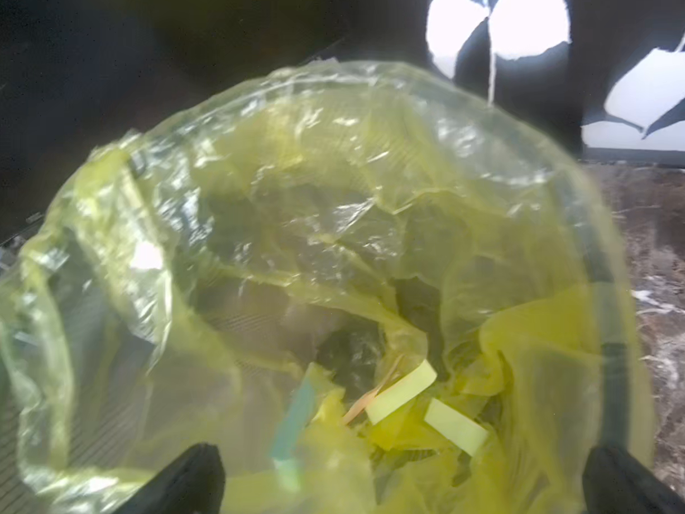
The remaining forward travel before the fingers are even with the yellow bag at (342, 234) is nineteen centimetres.
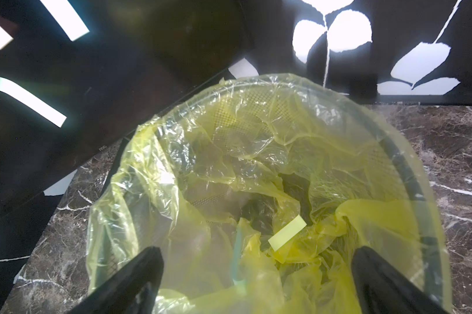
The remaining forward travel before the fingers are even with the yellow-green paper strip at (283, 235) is sixteen centimetres.
